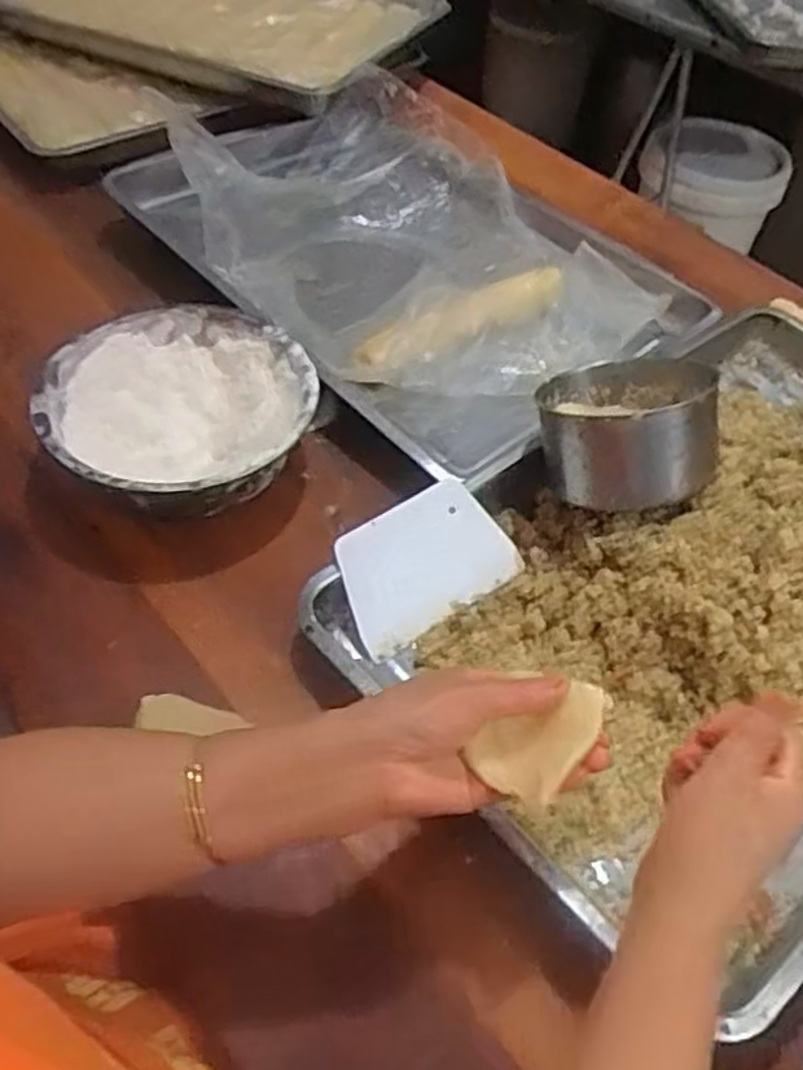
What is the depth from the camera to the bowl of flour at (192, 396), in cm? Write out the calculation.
Opposite edges: (28, 408), (319, 408)
Physical size across the line of sight ≈ 25.1 cm
Apparent size = 319 - 28 = 291 px
Focal length ≈ 850 px
Depth = focal length · physical size / apparent size = 850 · 25.1 / 291 = 73.3 cm
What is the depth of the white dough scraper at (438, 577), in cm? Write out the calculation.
Opposite edges: (359, 636), (509, 538)
Physical size across the line of sight ≈ 14.2 cm
Apparent size = √((509 - 359)² + (636 - 538)²) = 179 px
Depth = focal length · physical size / apparent size = 850 · 14.2 / 179 = 67.4 cm
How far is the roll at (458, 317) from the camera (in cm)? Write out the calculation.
Opposite edges: (356, 357), (561, 282)
Physical size across the line of sight ≈ 22.4 cm
Apparent size = √((561 - 356)² + (357 - 282)²) = 218 px
Depth = focal length · physical size / apparent size = 850 · 22.4 / 218 = 87.3 cm
